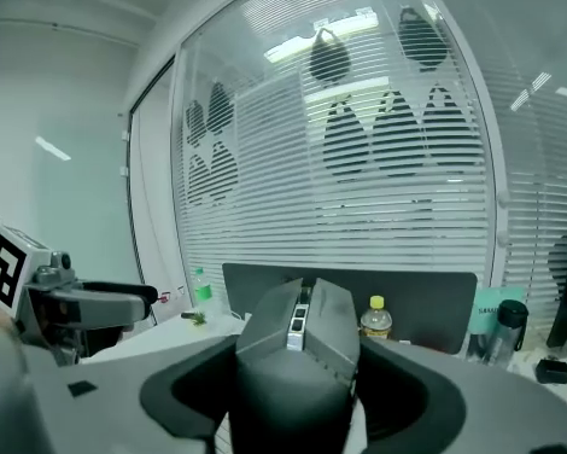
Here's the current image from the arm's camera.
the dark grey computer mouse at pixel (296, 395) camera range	6.7 centimeters
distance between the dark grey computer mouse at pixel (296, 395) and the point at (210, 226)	82.2 centimeters
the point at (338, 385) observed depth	6.6 centimeters
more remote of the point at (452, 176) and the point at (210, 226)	The point at (210, 226)
